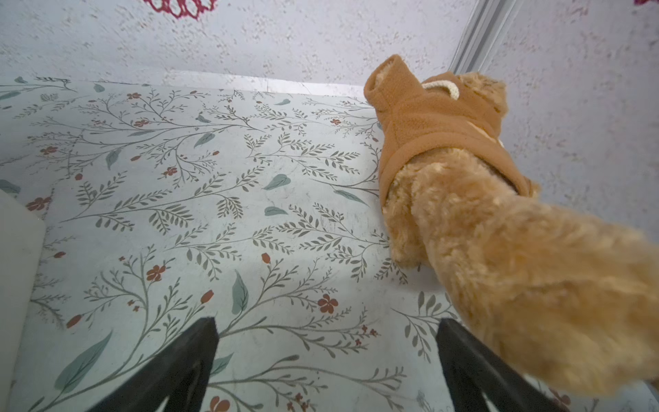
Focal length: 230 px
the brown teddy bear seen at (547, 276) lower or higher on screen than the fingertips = higher
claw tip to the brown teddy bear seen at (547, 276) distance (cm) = 8
